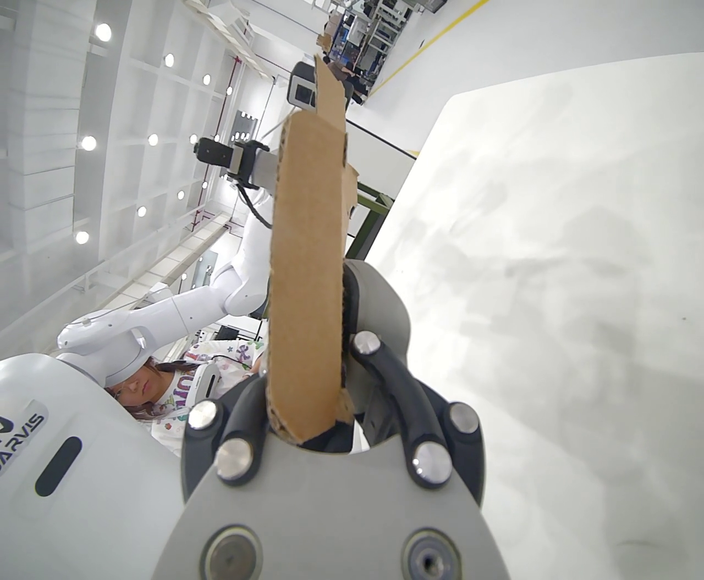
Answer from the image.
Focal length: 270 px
1. Checking: how far is point column 396, row 122 from my camera right now (m)? No need to be exact. Answer in a sentence.
I'd say 2.7 meters.
2. Point column 456, row 345: more than 0.15 meters from the lens or not?
yes
3. Determine the distance from point column 456, row 345 to point column 336, row 195. [m] No need to be exact. Answer in a sentence.
My estimate is 0.3 meters.
